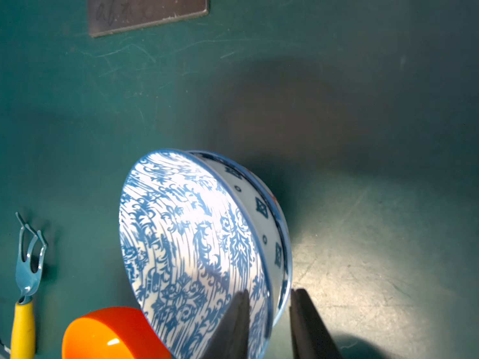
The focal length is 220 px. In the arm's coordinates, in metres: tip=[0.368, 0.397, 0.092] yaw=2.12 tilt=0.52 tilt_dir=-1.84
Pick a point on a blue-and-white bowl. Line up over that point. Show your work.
Blue-and-white bowl: pixel (190, 247)
Where the gripper would land: (275, 310)
Error right in the image ≈ -0.076 m
Error up in the image ≈ 0.003 m
Image right, in the arm's axes = (cos(yaw), sin(yaw)) = (cos(2.12), sin(2.12)) = (-0.522, 0.853)
Image up, in the arm's axes = (-sin(yaw), cos(yaw)) = (-0.853, -0.522)
Move = error right × image right + error up × image up = -0.076 × (-0.522, 0.853) + 0.003 × (-0.853, -0.522) = (0.037, -0.066) m
Target = tip + move = (0.368, 0.397) + (0.037, -0.066) = (0.405, 0.331) m
Distance to move = √(0.037² + (-0.066)²) = 0.076 m
Lined up to begin with (within 0.02 m)? 0.076 ≥ 0.02, so no
